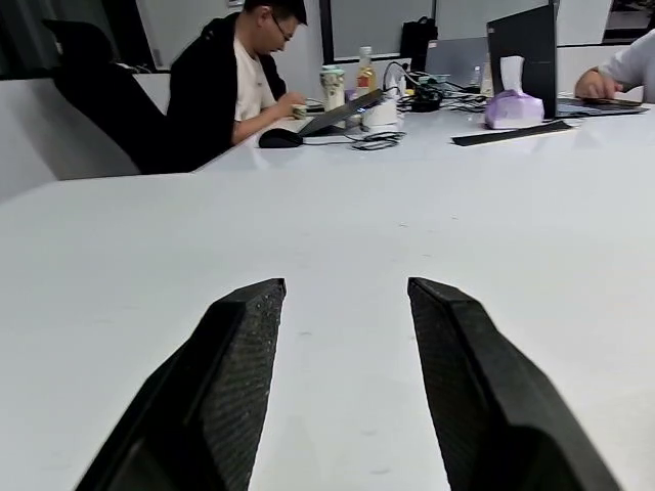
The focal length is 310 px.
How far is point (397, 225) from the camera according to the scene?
0.312 m

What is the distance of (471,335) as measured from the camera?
6.4 centimetres

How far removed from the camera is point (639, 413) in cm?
13.1

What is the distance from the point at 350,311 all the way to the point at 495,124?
0.721 metres

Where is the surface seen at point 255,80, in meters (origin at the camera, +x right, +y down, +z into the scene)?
(-0.273, -0.625, 1.049)

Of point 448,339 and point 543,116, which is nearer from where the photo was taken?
point 448,339

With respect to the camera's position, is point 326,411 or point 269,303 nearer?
point 269,303

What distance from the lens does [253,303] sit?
76mm

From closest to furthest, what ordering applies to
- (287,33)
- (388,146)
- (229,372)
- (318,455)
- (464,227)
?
(229,372) < (318,455) < (464,227) < (388,146) < (287,33)

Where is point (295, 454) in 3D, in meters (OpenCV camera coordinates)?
(-0.017, 0.077, 0.126)

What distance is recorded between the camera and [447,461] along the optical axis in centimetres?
6.9

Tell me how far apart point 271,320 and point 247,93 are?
1.140 m

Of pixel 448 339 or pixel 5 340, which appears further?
pixel 5 340

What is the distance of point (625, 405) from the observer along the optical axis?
0.441 ft

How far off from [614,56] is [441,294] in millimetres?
1467

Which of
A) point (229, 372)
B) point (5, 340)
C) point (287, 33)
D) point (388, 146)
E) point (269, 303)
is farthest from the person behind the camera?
point (287, 33)

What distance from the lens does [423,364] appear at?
87 mm

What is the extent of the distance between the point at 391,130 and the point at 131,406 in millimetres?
858

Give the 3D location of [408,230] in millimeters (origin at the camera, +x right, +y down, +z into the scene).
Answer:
(70, -34, 299)

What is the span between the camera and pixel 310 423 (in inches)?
5.40

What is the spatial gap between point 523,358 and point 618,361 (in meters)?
0.147

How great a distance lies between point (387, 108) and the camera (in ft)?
2.561

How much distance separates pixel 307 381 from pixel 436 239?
0.182 m
